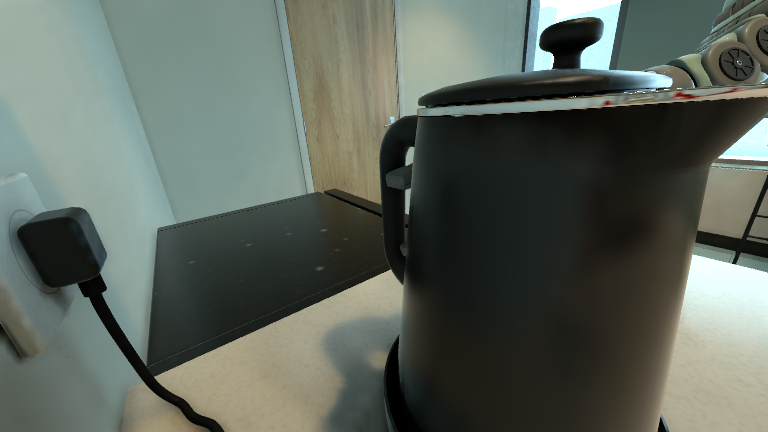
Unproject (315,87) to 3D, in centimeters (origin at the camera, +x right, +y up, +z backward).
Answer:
(-43.8, 82.2, -181.7)

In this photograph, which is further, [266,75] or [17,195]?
[266,75]

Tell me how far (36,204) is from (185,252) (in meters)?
0.452

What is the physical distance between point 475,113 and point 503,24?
3355 millimetres

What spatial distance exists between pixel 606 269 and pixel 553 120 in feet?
0.188

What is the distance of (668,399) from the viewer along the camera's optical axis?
0.208 m

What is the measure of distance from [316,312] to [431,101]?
0.277 meters

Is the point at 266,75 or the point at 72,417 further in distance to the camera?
the point at 266,75

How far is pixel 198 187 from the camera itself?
157.0 centimetres

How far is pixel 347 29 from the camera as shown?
185.0cm

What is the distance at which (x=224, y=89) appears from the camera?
1.533 meters

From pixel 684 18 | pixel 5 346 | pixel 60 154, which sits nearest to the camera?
pixel 5 346

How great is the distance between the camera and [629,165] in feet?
0.309

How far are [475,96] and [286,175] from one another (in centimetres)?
187.0

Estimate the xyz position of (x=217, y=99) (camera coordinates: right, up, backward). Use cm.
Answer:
(-89.4, 62.6, -152.5)

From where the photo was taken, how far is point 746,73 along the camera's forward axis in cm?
36.3

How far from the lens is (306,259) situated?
516mm

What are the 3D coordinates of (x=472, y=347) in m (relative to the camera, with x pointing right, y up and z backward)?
(0.040, -0.060, -0.129)

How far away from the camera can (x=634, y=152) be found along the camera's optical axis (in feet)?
0.306

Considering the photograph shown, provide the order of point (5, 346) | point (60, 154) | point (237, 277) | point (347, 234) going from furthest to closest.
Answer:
point (347, 234) > point (237, 277) > point (60, 154) > point (5, 346)

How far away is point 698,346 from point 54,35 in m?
0.810

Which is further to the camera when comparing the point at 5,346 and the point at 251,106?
the point at 251,106

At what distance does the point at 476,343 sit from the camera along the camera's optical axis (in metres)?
0.127
